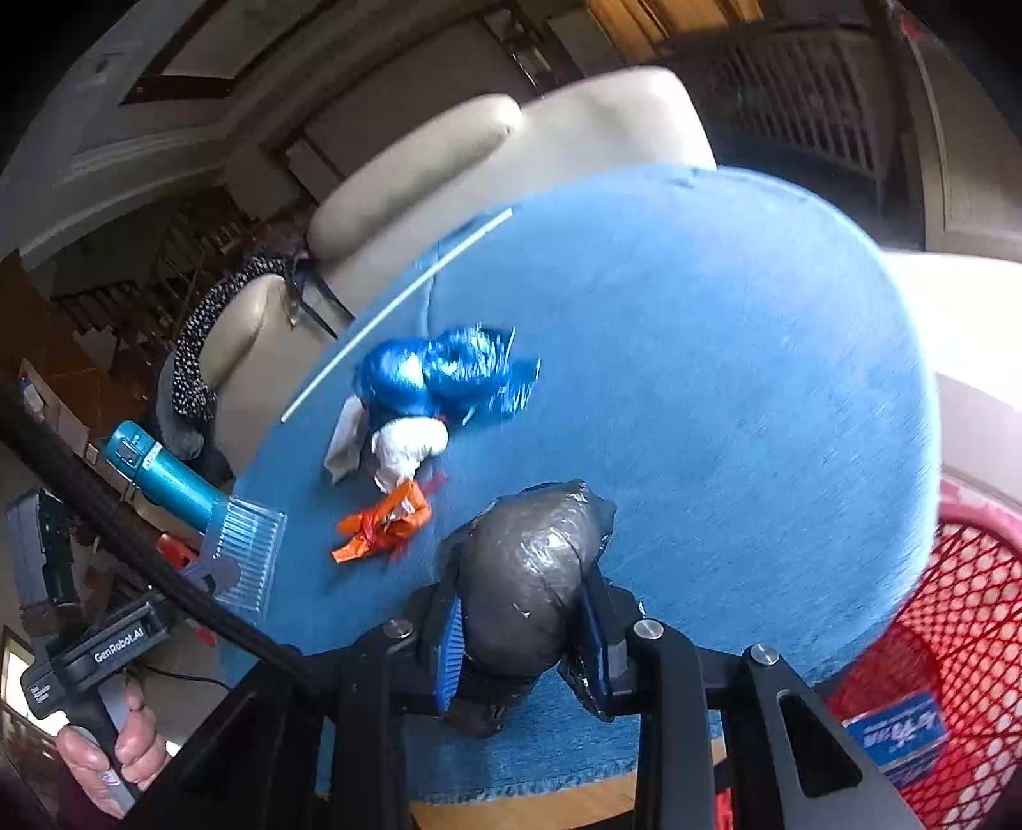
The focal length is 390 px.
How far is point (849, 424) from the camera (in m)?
0.136
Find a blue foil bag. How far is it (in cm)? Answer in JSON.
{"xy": [441, 377], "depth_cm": 25.8}
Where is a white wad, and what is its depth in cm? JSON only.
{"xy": [409, 447], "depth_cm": 24.7}
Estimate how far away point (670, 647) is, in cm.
6.9
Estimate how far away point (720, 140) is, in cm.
158.6
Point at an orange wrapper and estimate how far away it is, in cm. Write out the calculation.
Position in the image: (384, 527)
Endpoints: (368, 508), (394, 551)
Apparent size = √((394 − 368)² + (551 − 508)²) = 50 px
Physical size ≈ 3.3 cm
Distance from the camera = focal length × physical size ÷ apparent size = 390 × 3.3 ÷ 50 = 25.7 cm
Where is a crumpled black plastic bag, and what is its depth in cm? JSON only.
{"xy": [531, 575], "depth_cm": 8.9}
